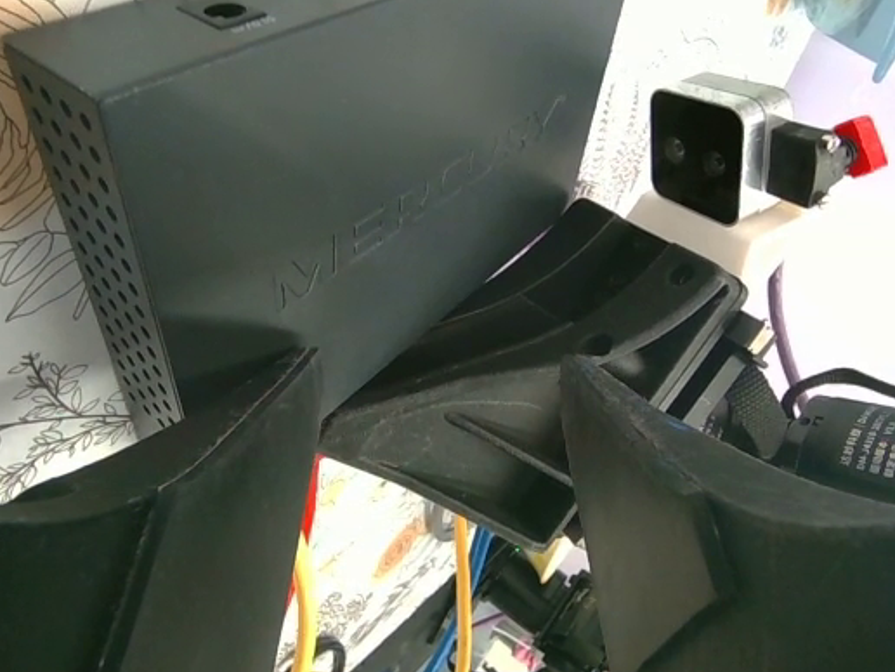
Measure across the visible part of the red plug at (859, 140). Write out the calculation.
Real span ≈ 1.8 cm
Edge pixels: (852, 118), (870, 173)
Span in pixels = √((870 − 852)² + (173 − 118)²) = 58 px
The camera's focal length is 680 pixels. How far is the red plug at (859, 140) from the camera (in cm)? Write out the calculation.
Depth = focal length × real span / span in pixels = 680 × 1.8 / 58 = 21.1 cm
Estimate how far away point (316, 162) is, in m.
0.12
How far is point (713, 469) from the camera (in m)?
0.08
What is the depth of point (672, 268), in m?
0.20
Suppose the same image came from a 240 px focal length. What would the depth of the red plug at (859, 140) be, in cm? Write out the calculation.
Depth = focal length × real span / span in pixels = 240 × 1.8 / 58 = 7.4 cm
